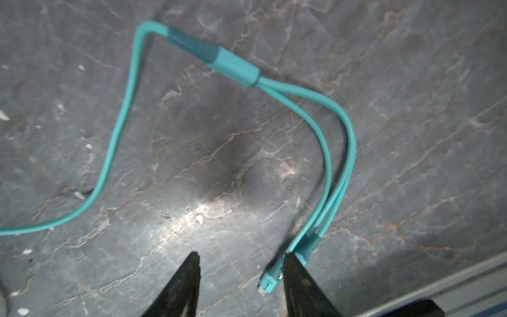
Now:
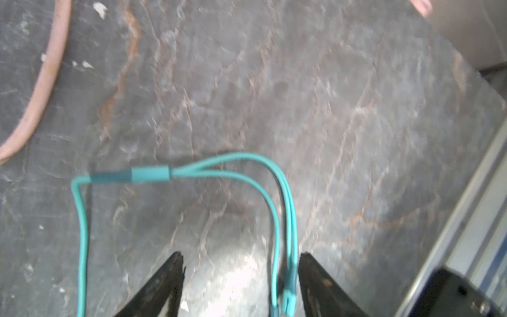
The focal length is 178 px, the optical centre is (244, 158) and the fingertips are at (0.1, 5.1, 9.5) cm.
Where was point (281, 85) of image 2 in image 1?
[417, 41]
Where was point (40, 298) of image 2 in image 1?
[65, 143]
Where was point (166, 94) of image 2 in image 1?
out of view
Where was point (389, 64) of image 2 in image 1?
out of view
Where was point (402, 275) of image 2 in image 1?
[394, 289]
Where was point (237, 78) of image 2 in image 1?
[374, 0]
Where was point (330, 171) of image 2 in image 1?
[399, 170]
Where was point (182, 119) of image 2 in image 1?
[283, 18]
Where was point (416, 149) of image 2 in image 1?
[492, 195]
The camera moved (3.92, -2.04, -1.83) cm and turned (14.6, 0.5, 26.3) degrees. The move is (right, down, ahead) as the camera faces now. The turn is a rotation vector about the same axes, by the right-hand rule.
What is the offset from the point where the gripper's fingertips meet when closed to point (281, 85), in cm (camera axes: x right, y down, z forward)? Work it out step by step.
Match in image 1: (417, 41)
Lens distortion: small
Corrected for the turn = (417, 41) rotated by (-14.6, -0.5, -26.3) degrees = (338, 46)
Shift in x = 338 - 281 = 57 px
Pixels from centre = 338 - 244 = 94 px
Depth = (focal length * move right - pixels from centre * move ahead) / shift = (178 * 3.92 - 94 * (-1.83)) / 57 = (697.76 - (-172.02)) / 57 = 869.78 / 57 = 15.3 cm
Right of the camera: about 3.2 cm
Down from the camera: about -5.9 cm
From the fingertips = (right, down, depth) - fingertips = (3.2, -5.9, 15.3) - (0.1, 5.1, 9.5) = (3.1, -11.0, 5.8) cm
Is that point where the fingertips would close? no
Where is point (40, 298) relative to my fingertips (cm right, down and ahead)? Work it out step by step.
Match in image 1: (65, 143)
Lens distortion: small
Corrected for the turn = (65, 143) rotated by (-14.6, -0.5, -26.3) degrees = (72, 276)
Shift in x = 72 - 40 = 32 px
Pixels from centre = 72 - 244 = -172 px
Depth = (focal length * move right - pixels from centre * move ahead) / shift = (178 * 3.92 - (-172) * (-1.83)) / 32 = (697.76 - 314.76) / 32 = 383 / 32 = 12.0 cm
Right of the camera: about -13.8 cm
Down from the camera: about 8.9 cm
From the fingertips = (right, down, depth) - fingertips = (-13.8, 8.9, 12.0) - (0.1, 5.1, 9.5) = (-13.9, 3.8, 2.5) cm
Is that point where the fingertips would close? no
